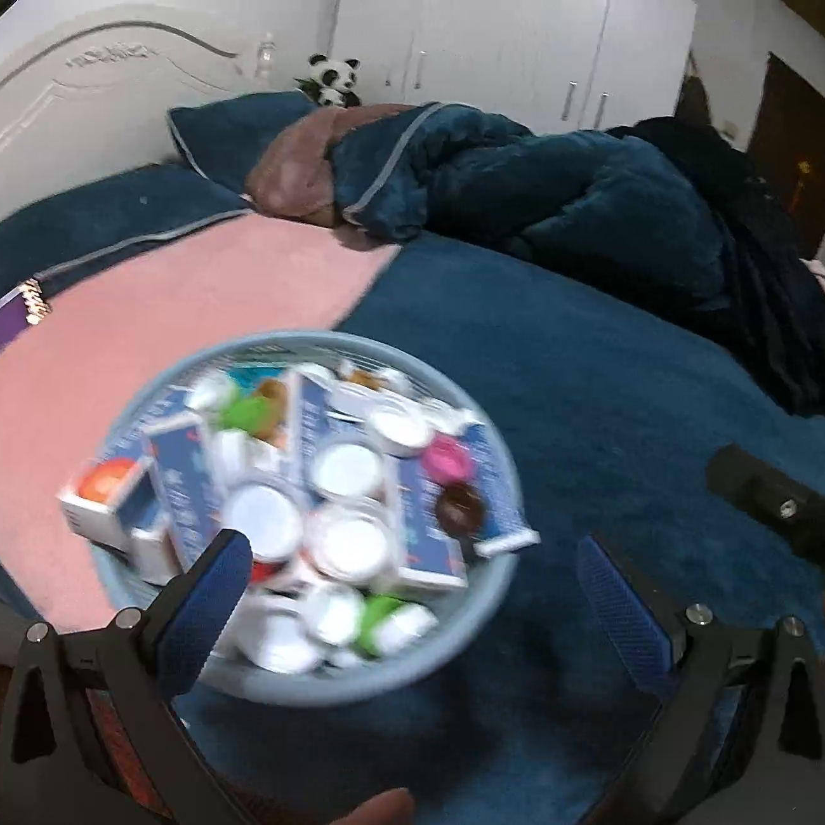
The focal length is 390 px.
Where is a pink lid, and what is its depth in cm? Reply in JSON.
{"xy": [445, 462], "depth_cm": 21.4}
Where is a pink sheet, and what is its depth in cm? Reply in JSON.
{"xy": [290, 264], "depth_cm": 56.0}
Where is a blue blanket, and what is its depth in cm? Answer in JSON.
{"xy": [611, 405], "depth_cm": 42.1}
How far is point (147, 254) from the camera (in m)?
0.53
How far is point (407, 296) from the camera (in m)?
0.54
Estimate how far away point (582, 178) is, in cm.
59.9
